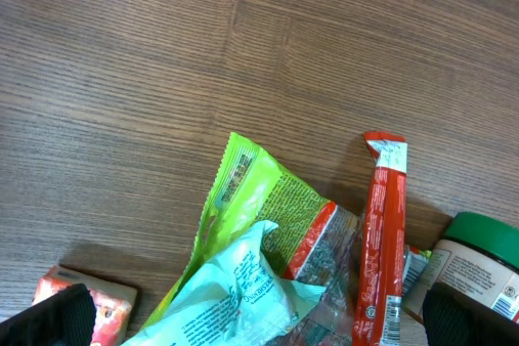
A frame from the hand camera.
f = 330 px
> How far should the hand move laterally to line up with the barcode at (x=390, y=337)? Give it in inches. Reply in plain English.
The lateral shift required before the jaws line up with the barcode at (x=390, y=337) is 3.3 inches to the right.
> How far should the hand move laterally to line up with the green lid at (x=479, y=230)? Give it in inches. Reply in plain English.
The lateral shift required before the jaws line up with the green lid at (x=479, y=230) is 5.7 inches to the right.
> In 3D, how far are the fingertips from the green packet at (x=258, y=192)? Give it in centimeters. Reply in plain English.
The separation between the fingertips and the green packet at (x=258, y=192) measures 12.0 centimeters.
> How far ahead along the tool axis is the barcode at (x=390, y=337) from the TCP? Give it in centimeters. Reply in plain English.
The axial distance from the jaws to the barcode at (x=390, y=337) is 7.4 centimeters.
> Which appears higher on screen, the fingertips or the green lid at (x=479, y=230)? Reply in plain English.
In the shot, the green lid at (x=479, y=230) appears higher than the fingertips.
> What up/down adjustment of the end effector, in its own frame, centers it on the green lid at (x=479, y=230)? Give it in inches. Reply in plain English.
The TCP, moving up or down in the tool frame to center on the green lid at (x=479, y=230), needs to go 2.0 inches down.
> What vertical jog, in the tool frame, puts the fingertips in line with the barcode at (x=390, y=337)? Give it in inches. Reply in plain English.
The gripper's vertical error to the barcode at (x=390, y=337), expressed in its own frame, is 4.2 inches down.
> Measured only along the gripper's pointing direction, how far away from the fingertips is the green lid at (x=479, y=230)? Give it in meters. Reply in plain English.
The forward offset of the green lid at (x=479, y=230) from the gripper's fingertips along the gripper's pointing direction is 0.113 meters.
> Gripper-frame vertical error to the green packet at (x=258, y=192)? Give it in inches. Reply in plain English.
The TCP, moving up or down in the end effector's frame to center on the green packet at (x=258, y=192), needs to go 1.0 inches down.
